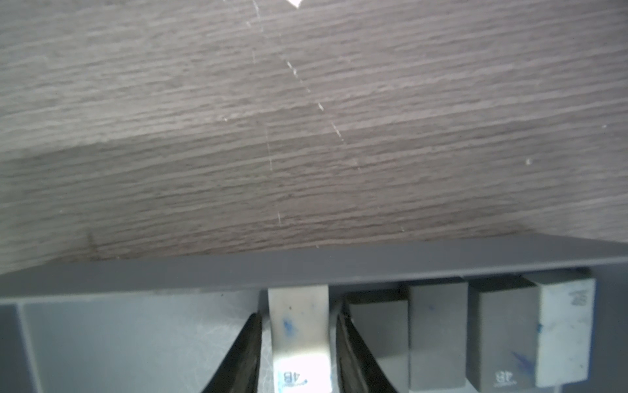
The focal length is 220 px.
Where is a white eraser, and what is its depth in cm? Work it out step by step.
Location: (299, 326)
Edge pixels: (272, 341), (328, 338)
Span in pixels = sqrt((328 - 272)^2 + (341 - 338)^2) = 56 px
True span ≈ 2.1 cm
Distance = focal length * true span / span in pixels = 220 * 2.1 / 56 = 8.2 cm
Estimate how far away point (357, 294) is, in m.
0.093
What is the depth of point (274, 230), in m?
0.097
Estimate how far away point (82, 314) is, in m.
0.101
